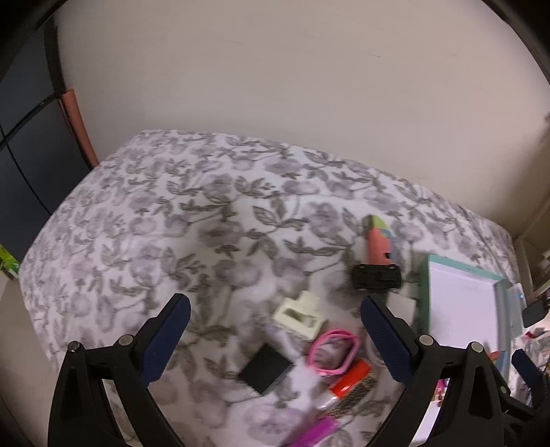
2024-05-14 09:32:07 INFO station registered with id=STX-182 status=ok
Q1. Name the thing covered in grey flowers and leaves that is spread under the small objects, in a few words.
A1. A floral tablecloth

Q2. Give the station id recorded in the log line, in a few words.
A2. STX-182

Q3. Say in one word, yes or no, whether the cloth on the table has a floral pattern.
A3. Yes

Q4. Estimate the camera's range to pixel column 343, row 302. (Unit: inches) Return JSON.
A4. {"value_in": 10.1}

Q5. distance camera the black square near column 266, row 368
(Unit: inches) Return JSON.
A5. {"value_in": 7.4}

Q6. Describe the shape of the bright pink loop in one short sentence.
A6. It is a rounded ring with an open middle.

